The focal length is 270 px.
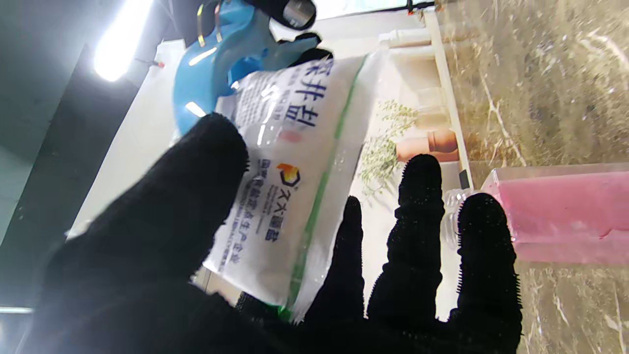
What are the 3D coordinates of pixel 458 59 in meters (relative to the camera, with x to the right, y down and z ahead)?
(0.322, -0.281, 0.616)

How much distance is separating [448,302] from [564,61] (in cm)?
48.4

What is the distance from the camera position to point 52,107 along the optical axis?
6.803 ft

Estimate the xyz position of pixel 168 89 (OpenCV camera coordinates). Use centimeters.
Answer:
(-62.9, -38.6, 112.5)

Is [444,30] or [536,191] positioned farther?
[444,30]

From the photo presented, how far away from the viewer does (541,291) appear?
31.9cm

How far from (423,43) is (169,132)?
98.5cm

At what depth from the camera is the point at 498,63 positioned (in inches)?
16.12

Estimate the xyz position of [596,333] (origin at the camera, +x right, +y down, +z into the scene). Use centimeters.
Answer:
(24.7, 13.5, 23.1)

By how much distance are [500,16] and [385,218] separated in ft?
1.481

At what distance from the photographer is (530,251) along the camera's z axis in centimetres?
17.0

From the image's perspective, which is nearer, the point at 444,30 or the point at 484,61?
the point at 484,61

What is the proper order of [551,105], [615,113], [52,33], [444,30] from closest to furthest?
[615,113] → [551,105] → [444,30] → [52,33]

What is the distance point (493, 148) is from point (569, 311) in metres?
0.263

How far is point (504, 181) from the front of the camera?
188 mm

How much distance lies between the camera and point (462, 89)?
59.7cm

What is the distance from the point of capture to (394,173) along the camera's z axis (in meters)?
0.720

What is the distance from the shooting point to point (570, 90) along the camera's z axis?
0.834 ft

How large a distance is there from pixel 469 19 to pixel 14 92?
9.285ft

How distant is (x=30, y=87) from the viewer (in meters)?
1.917

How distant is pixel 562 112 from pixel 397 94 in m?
0.620

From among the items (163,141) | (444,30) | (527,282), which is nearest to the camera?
(527,282)

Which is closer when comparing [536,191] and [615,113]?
[536,191]
